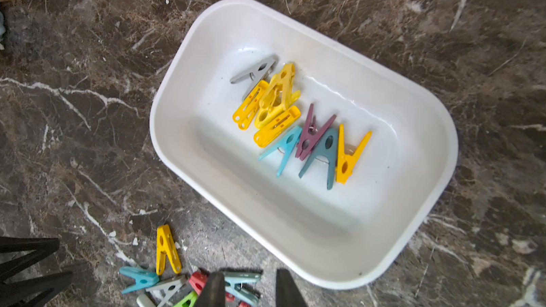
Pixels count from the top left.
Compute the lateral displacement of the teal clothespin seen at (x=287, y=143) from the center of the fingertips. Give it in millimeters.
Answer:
About 39mm right, I think.
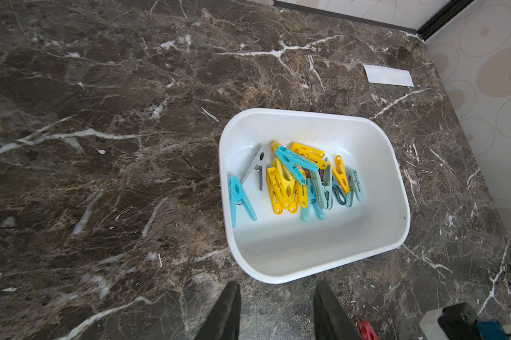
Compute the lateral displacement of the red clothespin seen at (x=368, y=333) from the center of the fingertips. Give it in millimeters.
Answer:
About 119mm right, I think.
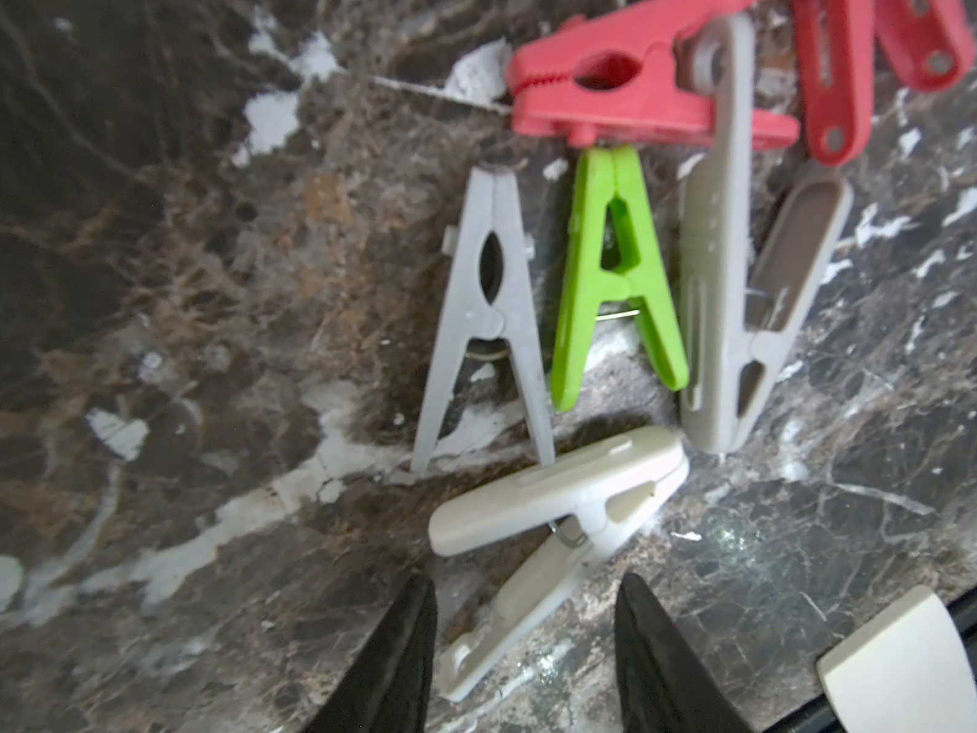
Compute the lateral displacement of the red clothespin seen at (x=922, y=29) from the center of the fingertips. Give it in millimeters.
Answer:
About 81mm right, I think.
